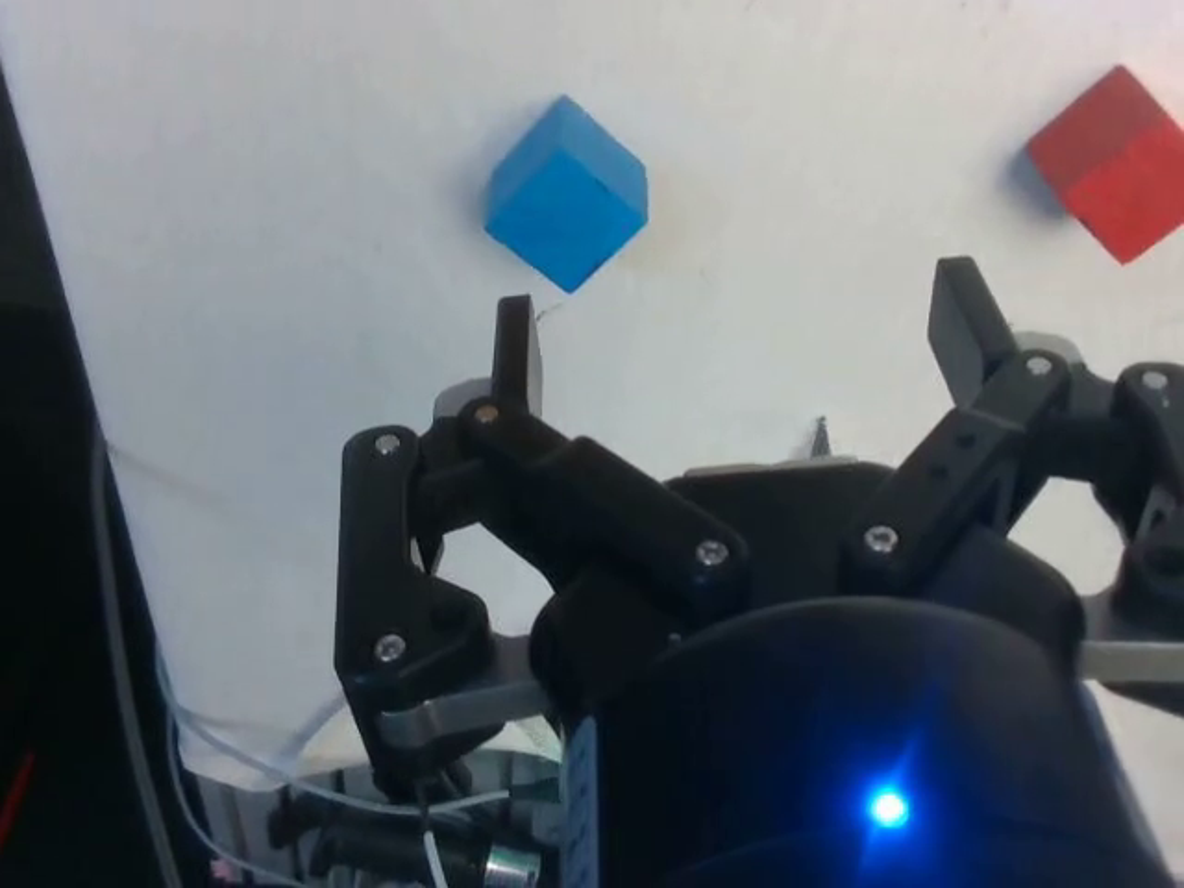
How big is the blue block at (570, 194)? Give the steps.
Actual size: about 6.5 cm
Endpoints: (518, 254), (617, 142)
Size in the image = sqrt((617 - 518)^2 + (254 - 142)^2) = 149 px
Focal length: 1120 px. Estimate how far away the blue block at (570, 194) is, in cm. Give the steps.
Distance = focal length * actual size / size in the image = 1120 * 6.5 / 149 = 48.9 cm
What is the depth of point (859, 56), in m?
0.463
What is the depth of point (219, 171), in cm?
49.8
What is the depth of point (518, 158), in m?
0.473
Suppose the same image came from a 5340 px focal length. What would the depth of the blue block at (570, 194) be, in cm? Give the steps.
Distance = focal length * actual size / size in the image = 5340 * 6.5 / 149 = 233.0 cm
